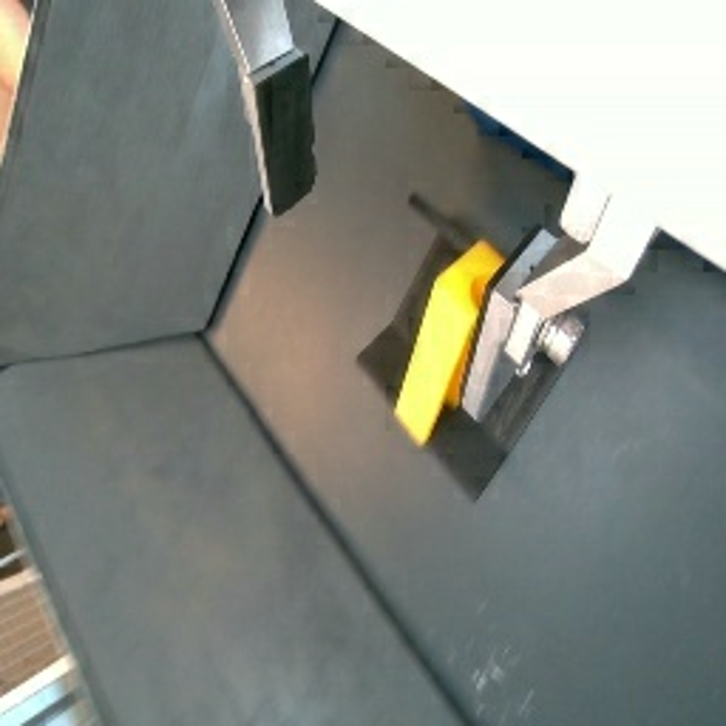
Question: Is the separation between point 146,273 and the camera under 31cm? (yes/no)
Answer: no

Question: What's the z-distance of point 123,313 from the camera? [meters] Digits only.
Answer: 0.455

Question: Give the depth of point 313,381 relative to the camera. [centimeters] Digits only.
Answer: 41.2

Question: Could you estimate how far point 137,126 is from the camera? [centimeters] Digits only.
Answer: 39.6

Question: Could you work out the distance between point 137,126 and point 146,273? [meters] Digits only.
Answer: 0.105

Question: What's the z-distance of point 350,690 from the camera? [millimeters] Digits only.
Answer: 348

